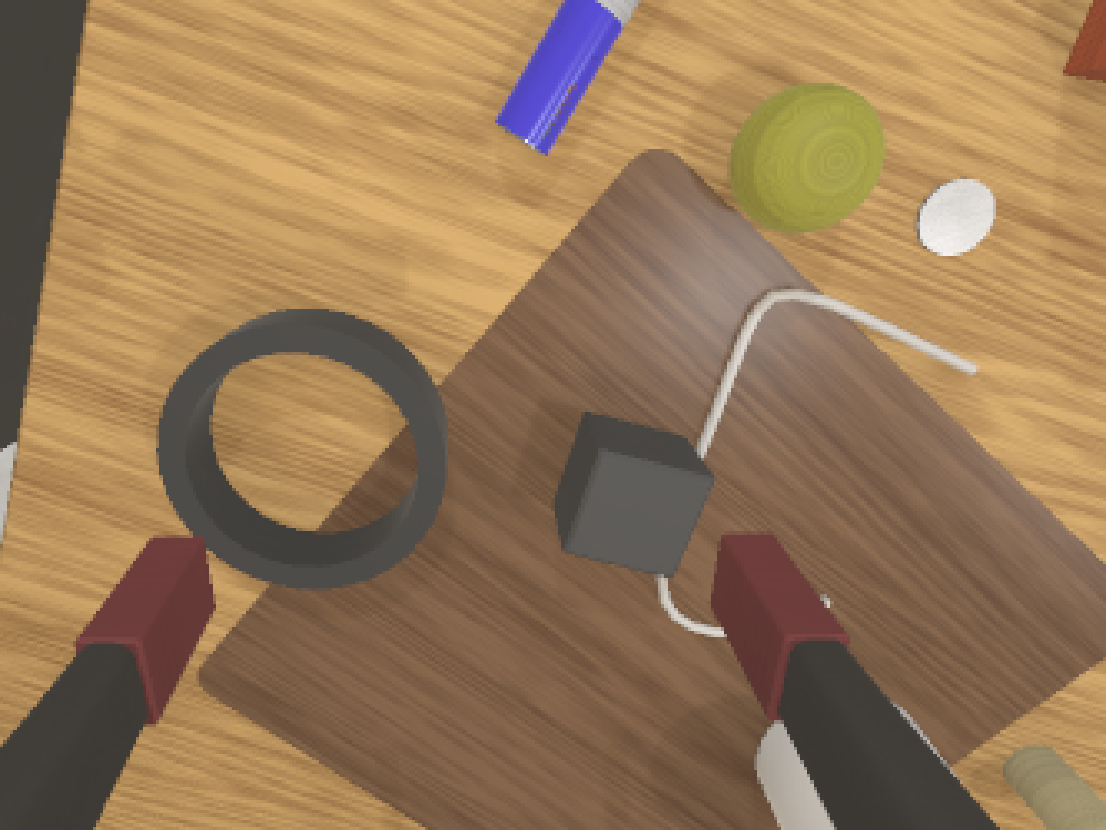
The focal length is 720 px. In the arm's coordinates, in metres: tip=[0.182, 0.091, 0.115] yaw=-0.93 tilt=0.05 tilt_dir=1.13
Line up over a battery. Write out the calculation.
Battery: at (589, 21)
Where the gripper would land: (472, 345)
Gap right in the image ~ 0.031 m
Gap up in the image ~ 0.094 m
Image right, in the arm's axes = (cos(yaw), sin(yaw)) = (cos(-0.93), sin(-0.93)) = (0.598, -0.802)
Image up, in the arm's axes = (-sin(yaw), cos(yaw)) = (0.802, 0.598)
Move = gap right * image right + gap up * image up = 0.031 * (0.598, -0.802) + 0.094 * (0.802, 0.598) = (0.094, 0.031) m
Goal = tip + move = (0.182, 0.091) + (0.094, 0.031) = (0.276, 0.122) m
Distance to move = sqrt(0.094**2 + 0.031**2) = 0.099 m
Lined up before the move (within 0.02 m)? 0.099 >= 0.02, so no
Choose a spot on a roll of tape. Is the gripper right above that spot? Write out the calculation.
Roll of tape: at (250, 526)
Where the gripper would land: (472, 345)
Gap right in the image ~ -0.079 m
Gap up in the image ~ -0.064 m
Image right, in the arm's axes = (cos(yaw), sin(yaw)) = (cos(-0.93), sin(-0.93)) = (0.598, -0.802)
Image up, in the arm's axes = (-sin(yaw), cos(yaw)) = (0.802, 0.598)
Move = gap right * image right + gap up * image up = -0.079 * (0.598, -0.802) + (-0.064) * (0.802, 0.598) = (-0.099, 0.025) m
Goal = tip + move = (0.182, 0.091) + (-0.099, 0.025) = (0.083, 0.116) m
Distance to move = sqrt((-0.099)**2 + 0.025**2) = 0.102 m
Lined up (within 0.02 m)? 0.102 >= 0.02, so no
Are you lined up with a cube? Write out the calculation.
Cube: at (629, 496)
Where the gripper would land: (472, 345)
Gap right in the image ~ 0.049 m
Gap up in the image ~ -0.038 m
Image right, in the arm's axes = (cos(yaw), sin(yaw)) = (cos(-0.93), sin(-0.93)) = (0.598, -0.802)
Image up, in the arm's axes = (-sin(yaw), cos(yaw)) = (0.802, 0.598)
Move = gap right * image right + gap up * image up = 0.049 * (0.598, -0.802) + (-0.038) * (0.802, 0.598) = (-0.001, -0.062) m
Goal = tip + move = (0.182, 0.091) + (-0.001, -0.062) = (0.181, 0.029) m
Distance to move = sqrt((-0.001)**2 + (-0.062)**2) = 0.062 m
Lined up (within 0.02 m)? 0.062 >= 0.02, so no
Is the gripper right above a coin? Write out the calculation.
Coin: at (954, 217)
Where the gripper would land: (472, 345)
Gap right in the image ~ 0.151 m
Gap up in the image ~ 0.042 m
Image right, in the arm's axes = (cos(yaw), sin(yaw)) = (cos(-0.93), sin(-0.93)) = (0.598, -0.802)
Image up, in the arm's axes = (-sin(yaw), cos(yaw)) = (0.802, 0.598)
Move = gap right * image right + gap up * image up = 0.151 * (0.598, -0.802) + 0.042 * (0.802, 0.598) = (0.124, -0.096) m
Goal = tip + move = (0.182, 0.091) + (0.124, -0.096) = (0.306, -0.005) m
Distance to move = sqrt(0.124**2 + (-0.096)**2) = 0.157 m
Lined up (within 0.02 m)? 0.157 >= 0.02, so no
